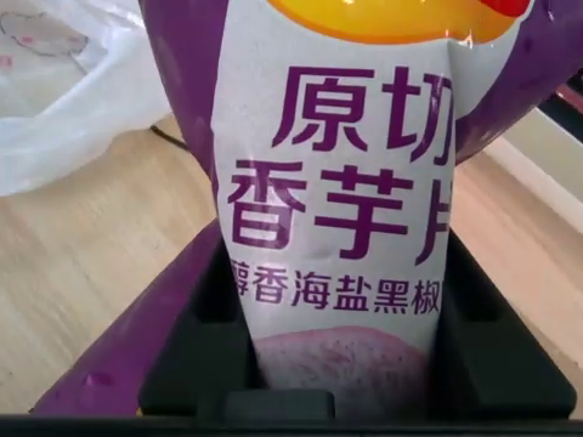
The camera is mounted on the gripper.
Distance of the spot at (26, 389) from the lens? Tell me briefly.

I'd say 21.8 cm.

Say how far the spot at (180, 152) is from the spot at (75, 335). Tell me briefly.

Around 19.5 cm.

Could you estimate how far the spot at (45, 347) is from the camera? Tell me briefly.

The camera is 23.3 cm from the spot at (45, 347).

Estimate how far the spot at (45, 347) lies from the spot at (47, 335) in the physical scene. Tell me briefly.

My estimate is 0.7 cm.

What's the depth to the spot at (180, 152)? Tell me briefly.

38.2 cm.

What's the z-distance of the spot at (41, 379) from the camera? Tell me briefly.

Close to 22.3 cm.

